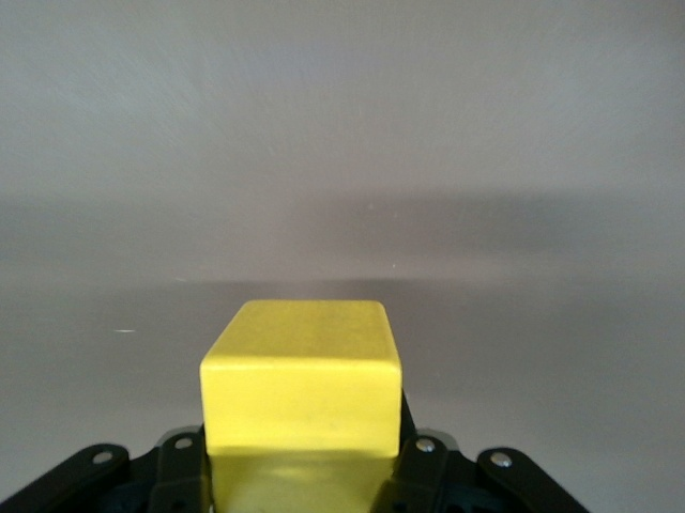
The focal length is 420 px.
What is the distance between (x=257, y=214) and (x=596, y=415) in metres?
0.225

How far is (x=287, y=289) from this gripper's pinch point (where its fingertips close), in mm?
69

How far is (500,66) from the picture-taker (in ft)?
0.618

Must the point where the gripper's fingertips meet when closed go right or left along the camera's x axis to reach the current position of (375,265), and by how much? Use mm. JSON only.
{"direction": "right", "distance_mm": 26}

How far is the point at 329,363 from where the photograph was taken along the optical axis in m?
0.104

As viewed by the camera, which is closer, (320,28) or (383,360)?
(383,360)

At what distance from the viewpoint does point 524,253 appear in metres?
0.213

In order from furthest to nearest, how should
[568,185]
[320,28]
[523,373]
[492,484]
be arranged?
[523,373] > [568,185] > [320,28] > [492,484]

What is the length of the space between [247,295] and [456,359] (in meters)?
0.118

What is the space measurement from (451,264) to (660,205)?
11.0cm

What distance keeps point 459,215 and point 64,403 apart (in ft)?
0.778

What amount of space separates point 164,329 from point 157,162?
0.086 meters

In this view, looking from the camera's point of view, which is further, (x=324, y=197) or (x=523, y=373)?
(x=523, y=373)

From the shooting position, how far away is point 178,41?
0.182 meters

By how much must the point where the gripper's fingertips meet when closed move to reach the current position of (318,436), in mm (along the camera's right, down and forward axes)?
(4, -14, -59)

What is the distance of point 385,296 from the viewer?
0.710ft

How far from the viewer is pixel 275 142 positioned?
194mm

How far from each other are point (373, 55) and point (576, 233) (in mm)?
134

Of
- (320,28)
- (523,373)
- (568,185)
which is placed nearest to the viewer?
(320,28)

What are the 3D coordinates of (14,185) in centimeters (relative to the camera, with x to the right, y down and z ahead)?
(-15.8, -3.5, 19.6)

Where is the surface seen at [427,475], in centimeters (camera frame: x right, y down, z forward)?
(2.0, 5.4, 10.2)

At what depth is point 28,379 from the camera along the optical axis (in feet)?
0.734

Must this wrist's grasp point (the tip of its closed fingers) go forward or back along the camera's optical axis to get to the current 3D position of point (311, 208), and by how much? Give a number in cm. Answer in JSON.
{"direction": "forward", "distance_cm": 3.9}

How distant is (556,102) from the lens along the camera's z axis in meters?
0.193

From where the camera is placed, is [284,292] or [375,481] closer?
[375,481]

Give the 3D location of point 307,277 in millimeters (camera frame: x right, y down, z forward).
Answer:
(-19, 10, 212)

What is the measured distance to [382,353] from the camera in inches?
4.37
